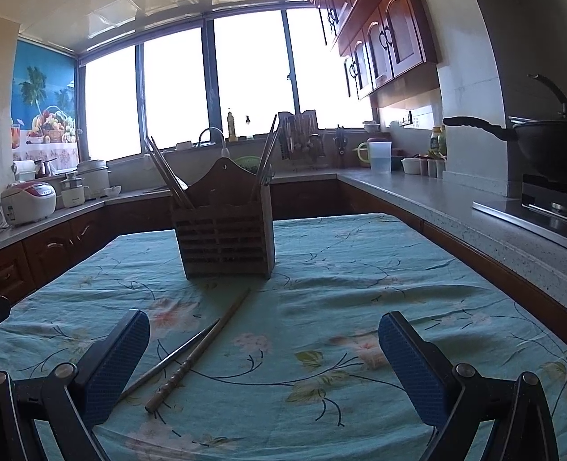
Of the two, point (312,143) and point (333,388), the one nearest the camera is point (333,388).
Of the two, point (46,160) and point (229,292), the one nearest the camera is point (229,292).
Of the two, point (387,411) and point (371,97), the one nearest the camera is point (387,411).
